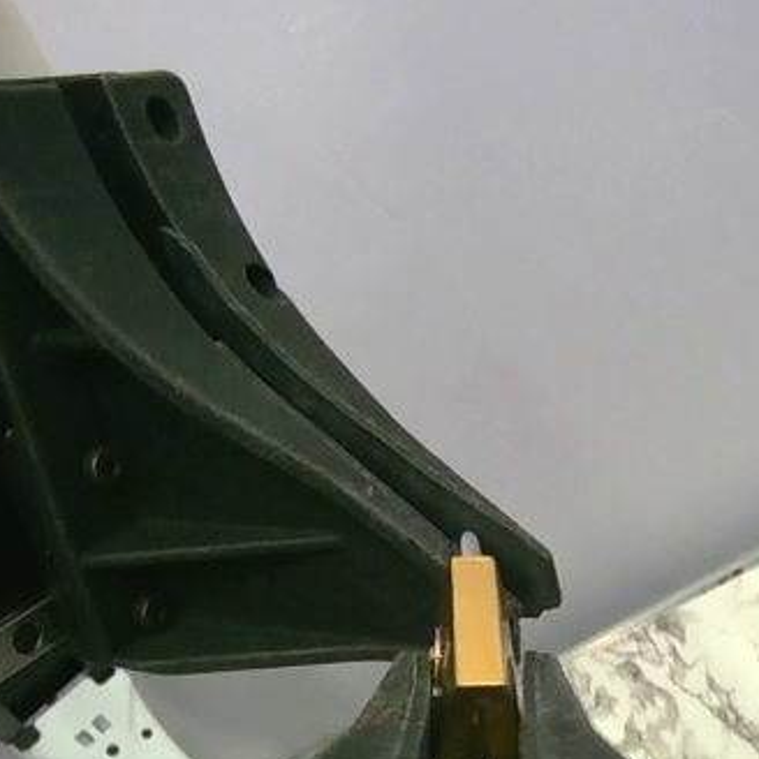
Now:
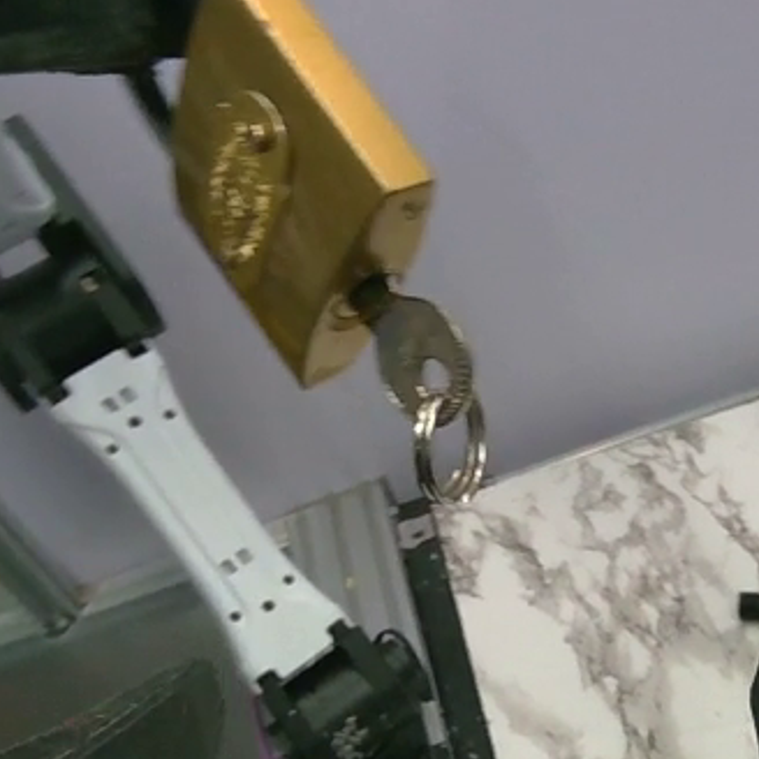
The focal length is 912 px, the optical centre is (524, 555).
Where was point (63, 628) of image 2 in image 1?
out of view
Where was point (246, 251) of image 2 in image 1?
moved
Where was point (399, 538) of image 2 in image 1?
out of view
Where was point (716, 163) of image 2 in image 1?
[647, 375]
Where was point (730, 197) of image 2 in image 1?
[666, 402]
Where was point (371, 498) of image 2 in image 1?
hidden
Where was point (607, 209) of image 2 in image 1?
[552, 433]
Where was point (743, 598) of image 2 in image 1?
out of view
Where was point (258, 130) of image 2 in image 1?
moved
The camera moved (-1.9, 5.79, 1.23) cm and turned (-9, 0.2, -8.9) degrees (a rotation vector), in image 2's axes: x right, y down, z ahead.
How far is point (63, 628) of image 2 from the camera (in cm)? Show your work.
In image 1: out of view, so can't triangulate
Depth by eye ≈ 77.9 cm
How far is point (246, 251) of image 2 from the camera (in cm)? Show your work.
In image 1: it moved, so can't triangulate
Depth by eye ≈ 10.7 cm
